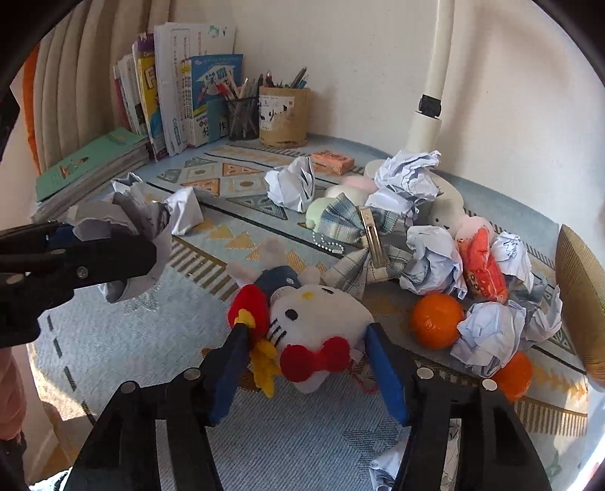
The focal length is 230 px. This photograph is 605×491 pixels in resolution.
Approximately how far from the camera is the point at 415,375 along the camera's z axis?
7.3 centimetres

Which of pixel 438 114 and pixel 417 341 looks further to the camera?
pixel 438 114

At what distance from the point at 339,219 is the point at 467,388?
151mm

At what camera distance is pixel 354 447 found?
9.9 centimetres

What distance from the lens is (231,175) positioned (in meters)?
0.310

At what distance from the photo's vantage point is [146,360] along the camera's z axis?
0.123 m

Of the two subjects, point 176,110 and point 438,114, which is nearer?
point 438,114

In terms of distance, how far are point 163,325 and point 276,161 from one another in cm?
30.2

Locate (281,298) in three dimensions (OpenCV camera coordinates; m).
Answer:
(-0.012, 0.015, 0.118)

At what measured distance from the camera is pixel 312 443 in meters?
0.101

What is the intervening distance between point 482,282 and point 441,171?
321 millimetres

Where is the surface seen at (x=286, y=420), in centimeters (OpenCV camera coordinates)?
(-1.1, 8.5, 11.0)

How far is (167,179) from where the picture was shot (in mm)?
305

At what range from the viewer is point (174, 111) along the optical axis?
1.092 ft

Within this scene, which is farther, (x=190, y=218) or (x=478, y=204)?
(x=478, y=204)

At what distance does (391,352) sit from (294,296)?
54 millimetres

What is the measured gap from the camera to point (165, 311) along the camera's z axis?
0.152 m

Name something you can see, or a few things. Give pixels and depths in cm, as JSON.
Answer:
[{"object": "white cat plush", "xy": [318, 332], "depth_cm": 10.1}]
